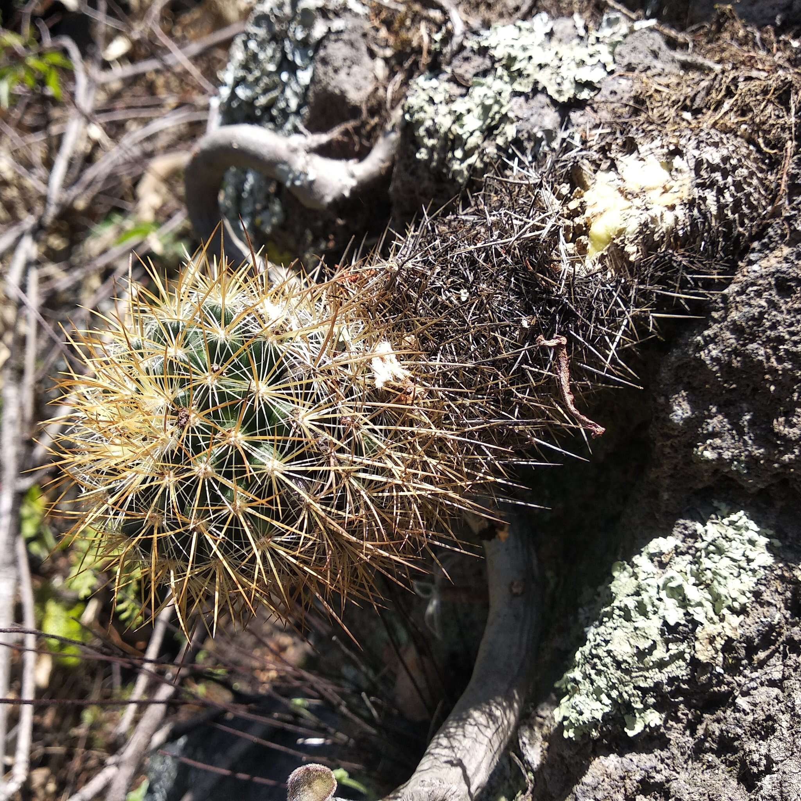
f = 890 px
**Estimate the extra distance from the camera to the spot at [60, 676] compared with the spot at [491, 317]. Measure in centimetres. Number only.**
13.2

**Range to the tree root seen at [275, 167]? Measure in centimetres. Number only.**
26.0

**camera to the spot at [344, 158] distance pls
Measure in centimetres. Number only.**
26.9

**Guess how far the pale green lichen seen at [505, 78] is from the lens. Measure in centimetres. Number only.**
23.3

